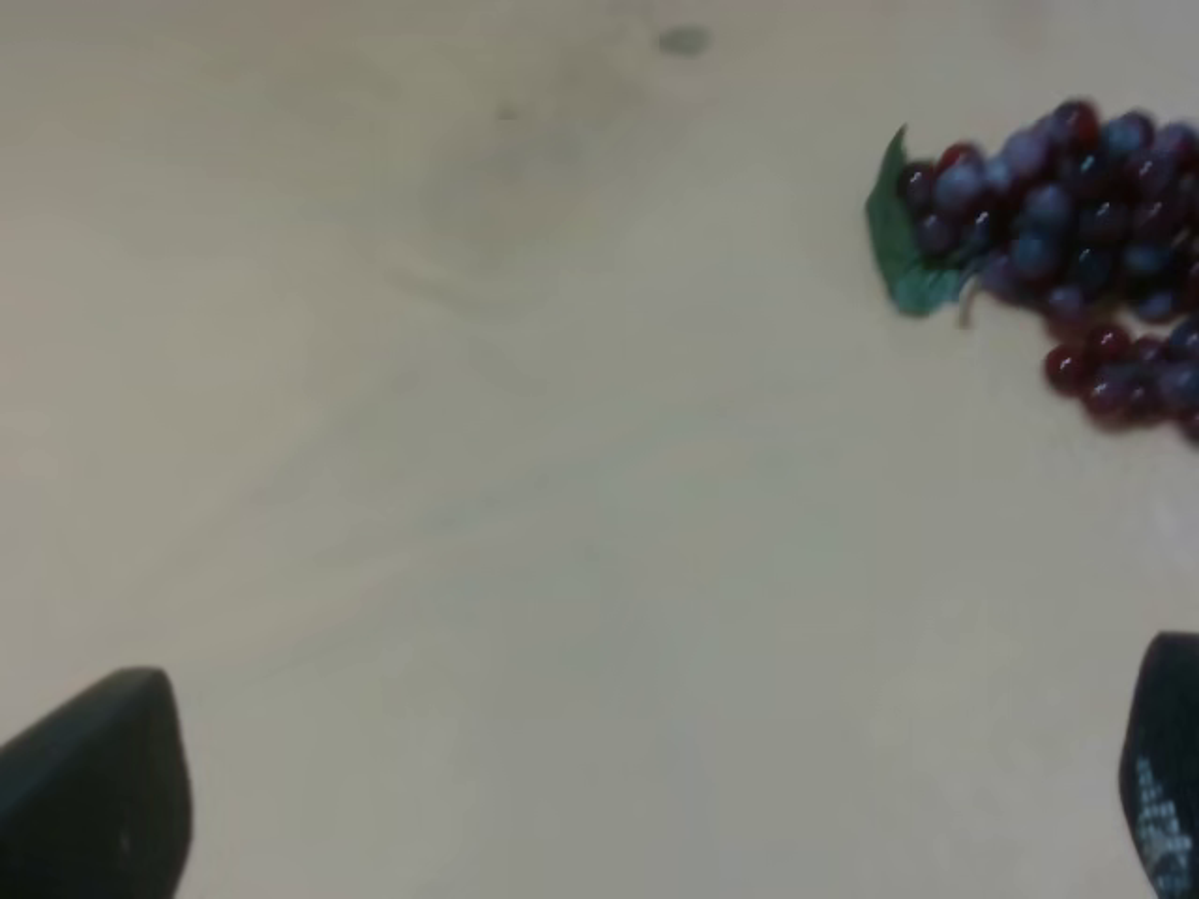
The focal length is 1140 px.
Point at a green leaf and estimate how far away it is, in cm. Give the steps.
Location: (922, 289)
Edge pixels: (878, 170), (937, 308)
Size in the image = sqrt((937 - 878)^2 + (308 - 170)^2) = 150 px
Real size: about 6.2 cm
Depth = focal length * real size / size in the image = 1140 * 6.2 / 150 = 47.1 cm
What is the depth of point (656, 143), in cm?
51.7
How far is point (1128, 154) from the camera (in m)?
0.430
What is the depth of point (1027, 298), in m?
0.470
